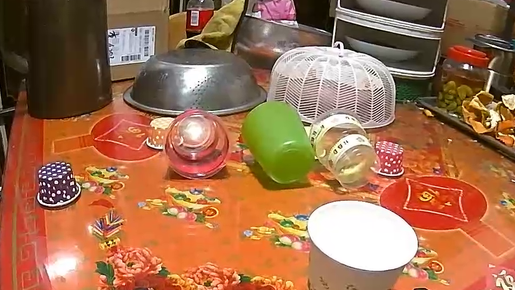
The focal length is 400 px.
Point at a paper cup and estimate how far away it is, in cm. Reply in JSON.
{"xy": [353, 271], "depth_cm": 22.3}
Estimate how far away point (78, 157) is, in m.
0.46
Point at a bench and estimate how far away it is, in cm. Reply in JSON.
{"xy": [226, 206], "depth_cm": 40.5}
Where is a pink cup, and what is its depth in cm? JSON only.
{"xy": [196, 144], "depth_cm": 43.4}
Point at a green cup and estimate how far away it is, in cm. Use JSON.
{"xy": [278, 142], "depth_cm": 42.1}
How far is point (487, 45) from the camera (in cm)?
68.6
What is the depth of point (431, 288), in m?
0.33
